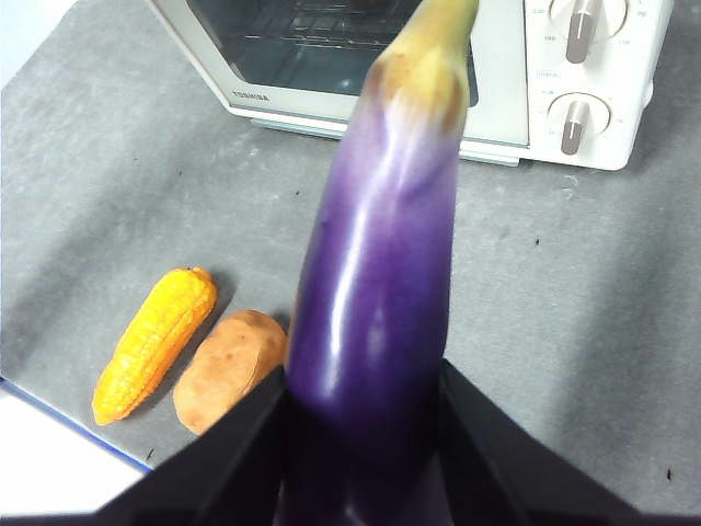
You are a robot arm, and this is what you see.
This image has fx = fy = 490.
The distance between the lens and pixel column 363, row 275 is nine centimetres.
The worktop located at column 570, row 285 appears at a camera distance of thirty-four centimetres.
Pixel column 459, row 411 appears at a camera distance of nine centimetres.
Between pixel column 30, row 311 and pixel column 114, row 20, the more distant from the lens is pixel column 114, row 20.
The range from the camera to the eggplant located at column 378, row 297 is nine centimetres.
